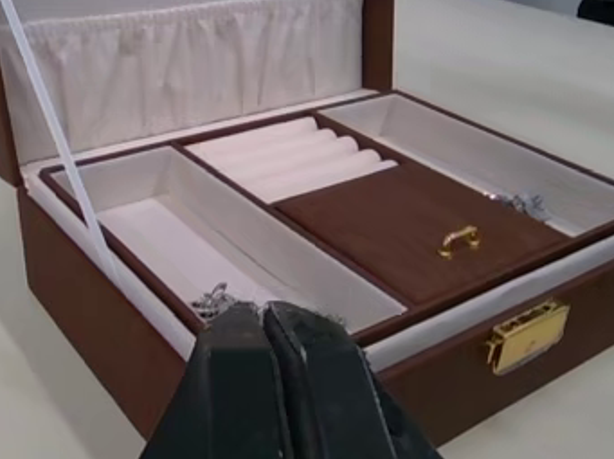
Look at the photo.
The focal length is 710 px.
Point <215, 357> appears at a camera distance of 7 centimeters.
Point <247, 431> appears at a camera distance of 7 centimeters.
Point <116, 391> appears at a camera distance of 26 centimeters.
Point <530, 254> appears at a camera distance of 26 centimeters.
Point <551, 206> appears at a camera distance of 35 centimeters.
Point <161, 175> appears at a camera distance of 33 centimeters.
